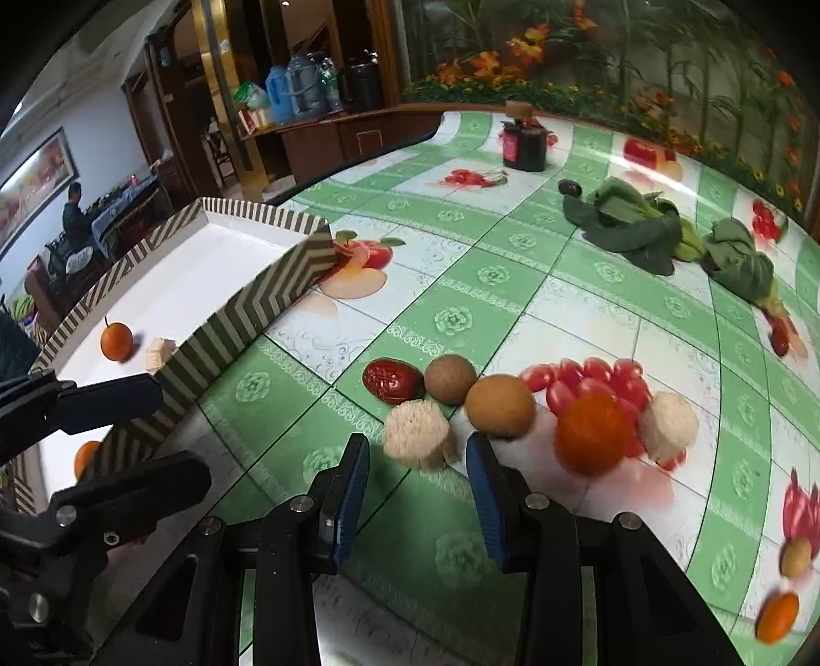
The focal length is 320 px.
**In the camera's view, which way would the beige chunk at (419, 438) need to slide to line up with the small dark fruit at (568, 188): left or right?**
right

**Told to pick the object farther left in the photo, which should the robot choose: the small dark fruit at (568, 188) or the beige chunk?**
the beige chunk

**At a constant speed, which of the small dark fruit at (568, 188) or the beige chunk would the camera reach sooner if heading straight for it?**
the beige chunk

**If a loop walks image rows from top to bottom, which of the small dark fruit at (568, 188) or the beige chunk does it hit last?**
the beige chunk

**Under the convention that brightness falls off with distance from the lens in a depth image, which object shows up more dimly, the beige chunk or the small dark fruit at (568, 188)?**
the small dark fruit

